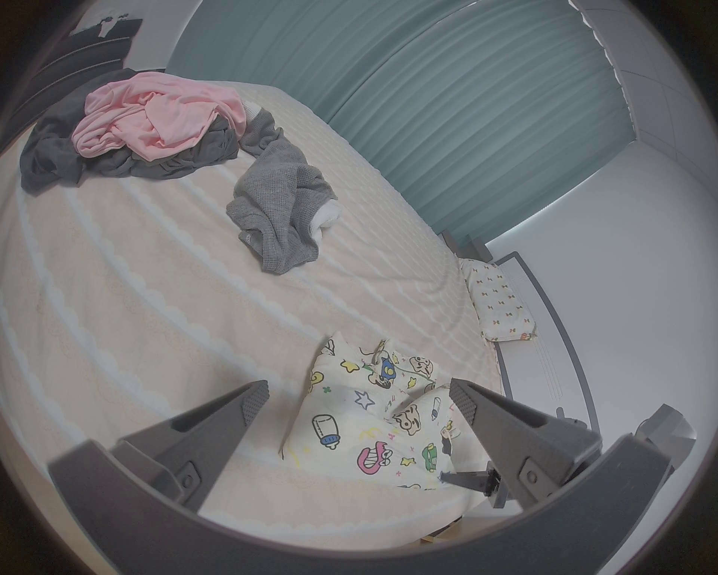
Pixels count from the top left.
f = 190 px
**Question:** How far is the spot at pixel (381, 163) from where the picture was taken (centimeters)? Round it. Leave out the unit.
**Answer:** 127

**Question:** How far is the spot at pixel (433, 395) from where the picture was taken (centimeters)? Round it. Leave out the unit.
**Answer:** 28

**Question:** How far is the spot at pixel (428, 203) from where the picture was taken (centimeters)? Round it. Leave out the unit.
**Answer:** 146

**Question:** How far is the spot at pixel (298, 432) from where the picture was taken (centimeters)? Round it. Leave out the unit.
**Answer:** 16

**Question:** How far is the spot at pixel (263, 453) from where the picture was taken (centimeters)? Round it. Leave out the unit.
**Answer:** 14

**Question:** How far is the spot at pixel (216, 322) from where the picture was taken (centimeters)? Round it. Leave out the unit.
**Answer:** 18

